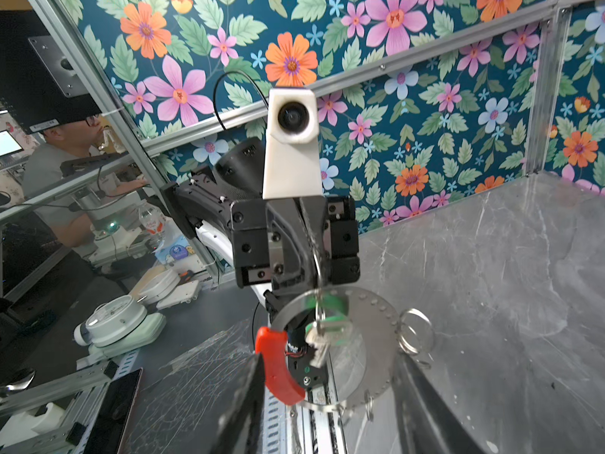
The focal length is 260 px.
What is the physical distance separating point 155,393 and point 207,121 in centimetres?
55.0

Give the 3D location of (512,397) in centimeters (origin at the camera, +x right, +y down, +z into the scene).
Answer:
(30.0, 22.8, 34.4)

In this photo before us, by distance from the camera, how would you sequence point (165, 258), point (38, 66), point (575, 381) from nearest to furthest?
1. point (575, 381)
2. point (38, 66)
3. point (165, 258)

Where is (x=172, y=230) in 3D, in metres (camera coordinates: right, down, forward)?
(-0.376, 0.007, 0.798)

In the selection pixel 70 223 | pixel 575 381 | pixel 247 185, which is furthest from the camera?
pixel 70 223

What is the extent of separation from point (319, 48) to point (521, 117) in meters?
0.600

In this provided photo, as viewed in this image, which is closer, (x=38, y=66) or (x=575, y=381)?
(x=575, y=381)

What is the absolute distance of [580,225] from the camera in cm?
50.5

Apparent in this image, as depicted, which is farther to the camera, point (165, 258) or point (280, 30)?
point (165, 258)

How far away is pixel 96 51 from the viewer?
1.796 feet

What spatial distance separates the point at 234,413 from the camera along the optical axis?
0.079 meters

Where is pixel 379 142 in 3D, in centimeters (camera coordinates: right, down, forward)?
(21.6, -21.9, 68.2)

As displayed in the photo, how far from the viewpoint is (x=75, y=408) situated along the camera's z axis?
2.014 ft

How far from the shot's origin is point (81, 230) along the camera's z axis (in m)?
1.121

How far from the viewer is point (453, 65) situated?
1.956 ft

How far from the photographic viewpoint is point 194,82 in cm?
58.3

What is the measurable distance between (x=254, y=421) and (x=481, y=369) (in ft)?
1.451

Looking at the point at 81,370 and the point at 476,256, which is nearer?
the point at 476,256

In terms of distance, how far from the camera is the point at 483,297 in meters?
0.466

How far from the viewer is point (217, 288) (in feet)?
2.498

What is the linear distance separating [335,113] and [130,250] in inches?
39.76

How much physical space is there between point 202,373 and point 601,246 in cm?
83.7

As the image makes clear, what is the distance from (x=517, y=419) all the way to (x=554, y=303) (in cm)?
20.9
